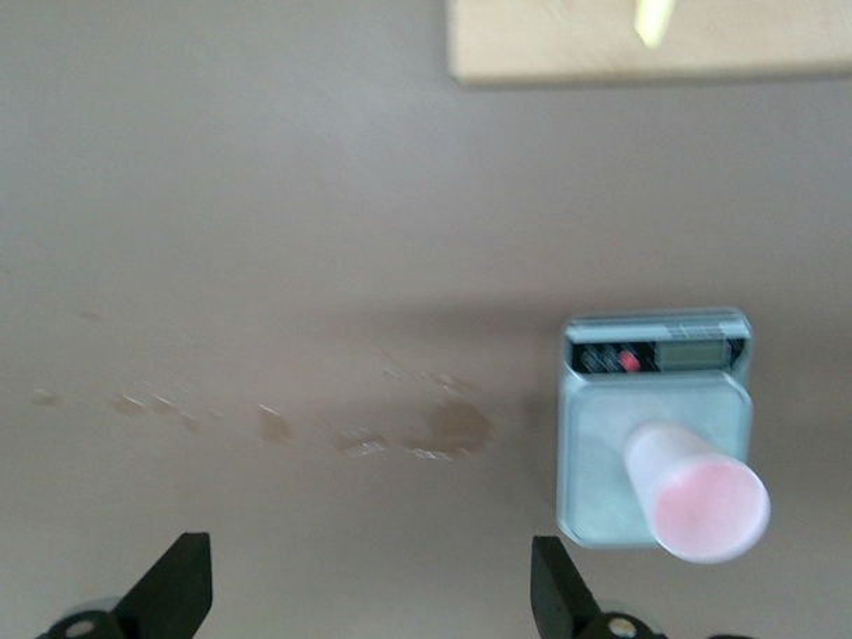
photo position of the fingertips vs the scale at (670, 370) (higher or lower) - Lower.
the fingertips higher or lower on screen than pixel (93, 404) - Lower.
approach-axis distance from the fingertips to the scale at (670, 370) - 27.6 centimeters.
